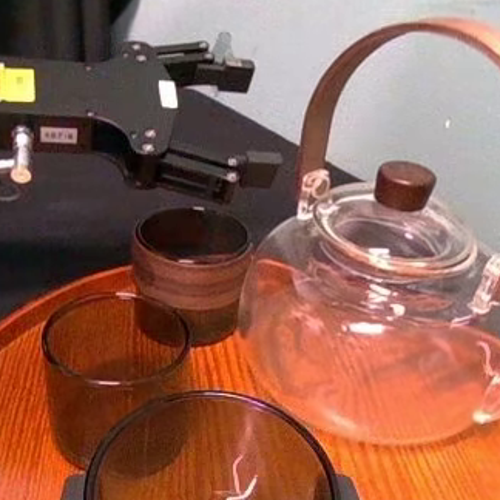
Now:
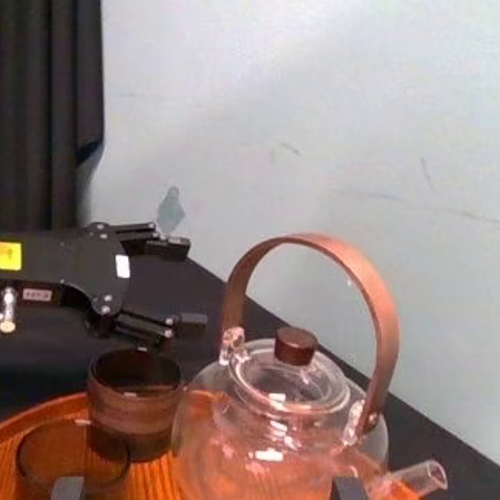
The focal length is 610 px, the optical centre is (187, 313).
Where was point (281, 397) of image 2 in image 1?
[385, 252]
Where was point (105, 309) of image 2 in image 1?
[148, 147]
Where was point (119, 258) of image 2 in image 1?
[163, 84]
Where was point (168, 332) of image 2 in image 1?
[232, 175]
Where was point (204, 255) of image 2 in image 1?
[263, 111]
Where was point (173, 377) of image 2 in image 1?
[238, 242]
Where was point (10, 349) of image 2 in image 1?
[42, 221]
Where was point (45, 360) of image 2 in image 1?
[83, 232]
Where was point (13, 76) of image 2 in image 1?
out of view
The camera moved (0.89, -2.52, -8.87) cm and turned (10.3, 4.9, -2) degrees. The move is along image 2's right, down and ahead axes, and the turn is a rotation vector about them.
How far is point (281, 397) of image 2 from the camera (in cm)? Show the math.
In image 1: (385, 252)
Lens distortion: small
With the camera's turn undone = (385, 252) rotated by (-10.3, -4.9, 2) degrees = (329, 368)
Parallax in x = 329 - 281 = 48 px
Pixels from centre = 329 - 187 = 142 px
Depth = (focal length * move right - pixels from centre * move ahead) / parallax = (610 * 0.89 - 142 * (-8.87)) / 48 = (542.9 - (-1259.54)) / 48 = 1802.44 / 48 = 37.6 cm
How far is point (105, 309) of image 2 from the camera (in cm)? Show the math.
In image 1: (148, 147)
Lens distortion: small
With the camera's turn undone = (148, 147) rotated by (-10.3, -4.9, 2) degrees = (101, 257)
Parallax in y = 257 - 309 = -52 px
Pixels from centre = 257 - 313 = -56 px
Depth = (focal length * move down - pixels from centre * move ahead) / parallax = (610 * (-2.52) - (-56) * (-8.87)) / (-52) = (-1537.2 - 496.72) / (-52) = -2033.92 / (-52) = 39.1 cm
